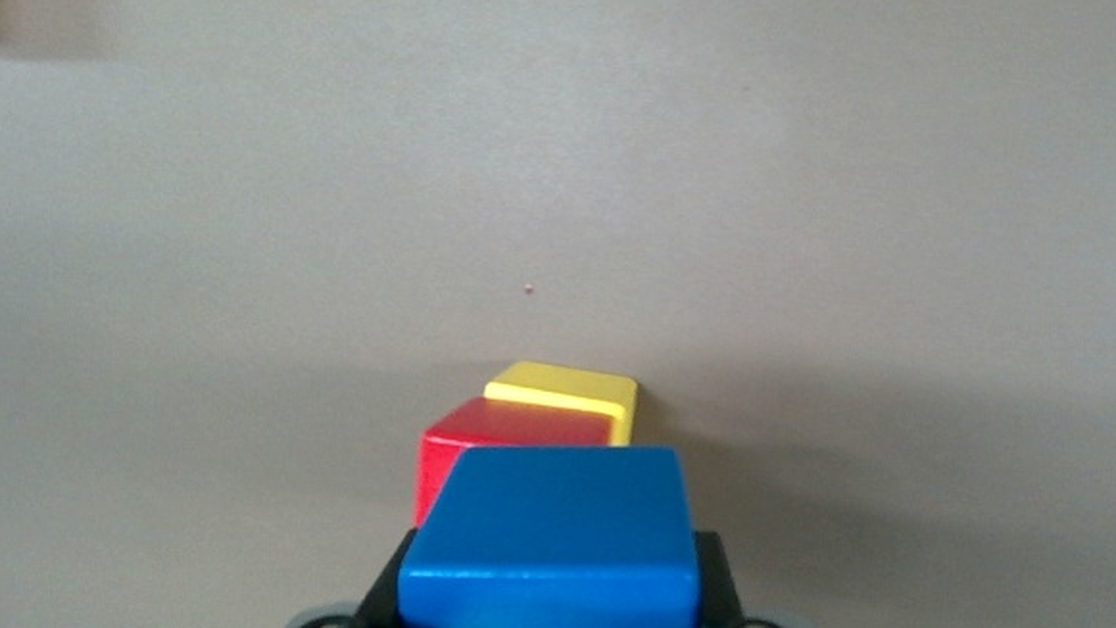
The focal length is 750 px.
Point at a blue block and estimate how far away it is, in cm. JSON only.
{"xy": [550, 567], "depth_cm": 12.4}
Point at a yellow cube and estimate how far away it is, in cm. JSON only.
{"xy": [538, 385], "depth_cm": 26.8}
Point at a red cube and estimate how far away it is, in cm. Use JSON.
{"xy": [483, 423], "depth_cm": 22.3}
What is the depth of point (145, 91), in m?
0.308
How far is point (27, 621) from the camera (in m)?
0.338
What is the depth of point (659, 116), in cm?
28.8
